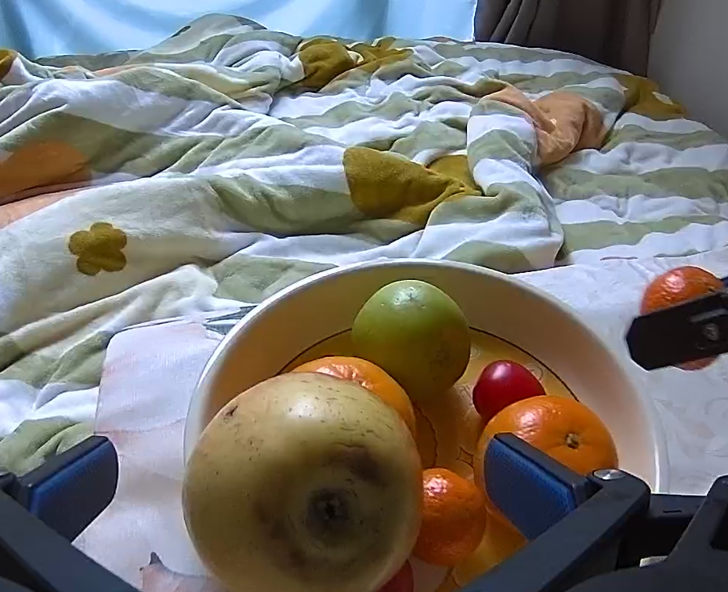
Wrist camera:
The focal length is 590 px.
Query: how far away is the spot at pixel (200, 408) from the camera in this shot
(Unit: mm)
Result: 217 mm
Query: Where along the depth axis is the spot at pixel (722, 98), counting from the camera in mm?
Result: 1054 mm
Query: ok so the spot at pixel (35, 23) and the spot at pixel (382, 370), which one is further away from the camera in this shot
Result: The spot at pixel (35, 23)
